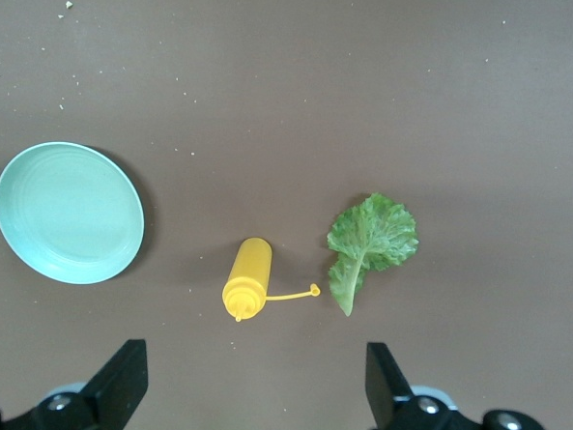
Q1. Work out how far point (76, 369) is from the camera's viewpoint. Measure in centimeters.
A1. Approximately 59.5 cm.

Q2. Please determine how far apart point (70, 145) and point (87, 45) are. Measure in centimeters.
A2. Roughly 12.7 cm.

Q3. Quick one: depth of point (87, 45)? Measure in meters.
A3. I'd say 0.463 m.

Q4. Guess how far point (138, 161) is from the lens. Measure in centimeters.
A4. The camera is 50.4 cm from point (138, 161).

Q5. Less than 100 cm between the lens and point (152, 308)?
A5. Yep.

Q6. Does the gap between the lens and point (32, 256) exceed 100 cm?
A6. Nope.

